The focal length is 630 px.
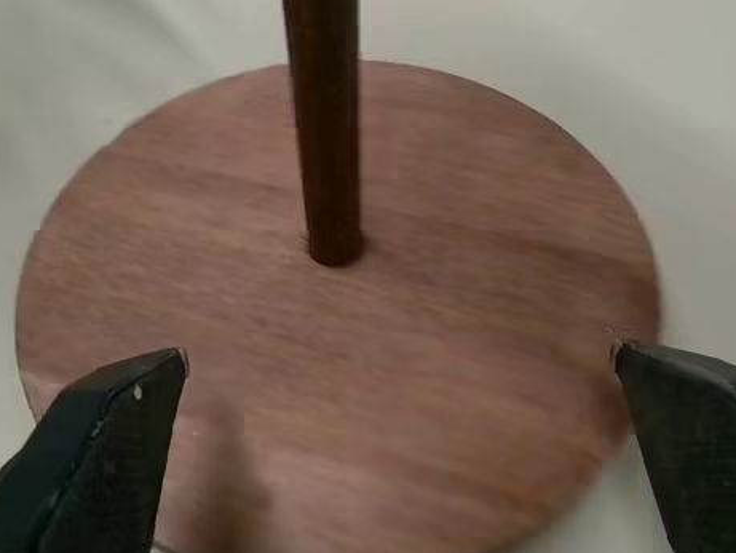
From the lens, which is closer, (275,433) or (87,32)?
(275,433)

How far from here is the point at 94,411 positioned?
69mm

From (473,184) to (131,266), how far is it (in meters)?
0.081

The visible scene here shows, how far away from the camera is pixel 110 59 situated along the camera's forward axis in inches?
8.91

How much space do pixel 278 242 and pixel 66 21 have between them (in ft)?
0.547

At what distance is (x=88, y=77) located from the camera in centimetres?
22.0

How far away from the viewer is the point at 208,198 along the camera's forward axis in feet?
0.494

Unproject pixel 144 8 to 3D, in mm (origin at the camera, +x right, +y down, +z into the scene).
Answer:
(-88, -105, 247)

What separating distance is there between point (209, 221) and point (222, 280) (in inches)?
0.71

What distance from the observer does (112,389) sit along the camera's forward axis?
0.074m

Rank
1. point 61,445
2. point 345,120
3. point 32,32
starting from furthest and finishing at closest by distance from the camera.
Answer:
point 32,32, point 345,120, point 61,445

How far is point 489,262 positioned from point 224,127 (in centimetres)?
8.0

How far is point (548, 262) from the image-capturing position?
0.453ft

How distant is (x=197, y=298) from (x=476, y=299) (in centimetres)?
5.9

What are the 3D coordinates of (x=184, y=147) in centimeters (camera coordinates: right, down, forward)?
(-4.8, -3.3, 16.3)

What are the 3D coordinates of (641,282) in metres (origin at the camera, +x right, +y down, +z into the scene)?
(0.058, 0.001, 0.137)

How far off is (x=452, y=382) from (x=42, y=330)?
0.087 m

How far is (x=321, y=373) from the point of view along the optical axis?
0.398 ft

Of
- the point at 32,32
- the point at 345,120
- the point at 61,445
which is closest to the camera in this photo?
the point at 61,445

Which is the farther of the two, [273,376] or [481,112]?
[481,112]

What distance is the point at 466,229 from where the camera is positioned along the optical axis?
0.143 m

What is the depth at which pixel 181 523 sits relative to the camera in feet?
0.348

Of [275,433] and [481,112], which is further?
[481,112]
